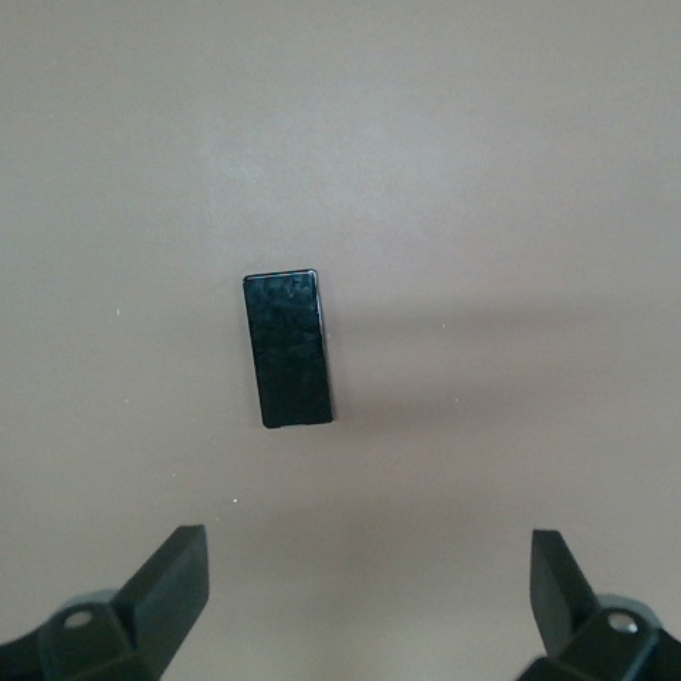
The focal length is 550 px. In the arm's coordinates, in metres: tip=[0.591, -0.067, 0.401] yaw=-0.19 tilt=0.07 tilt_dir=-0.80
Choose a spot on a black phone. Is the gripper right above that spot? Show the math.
Black phone: at (283, 298)
Going straight down, the gripper lands at: (372, 338)
Offset right in the picture: about -0.088 m
Offset up in the picture: about 0.044 m
Picture right, in the arm's axes = (cos(yaw), sin(yaw)) = (cos(-0.19), sin(-0.19)) = (0.982, -0.189)
Picture up, in the arm's axes = (-sin(yaw), cos(yaw)) = (0.189, 0.982)
Move = offset right * picture right + offset up * picture up = -0.088 * (0.982, -0.189) + 0.044 * (0.189, 0.982) = (-0.078, 0.060) m
New position = tip + move = (0.591, -0.067) + (-0.078, 0.060) = (0.513, -0.007) m
Length of the move = sqrt((-0.078)^2 + 0.060^2) = 0.098 m
Lined up (within 0.02 m)? 0.098 >= 0.02, so no
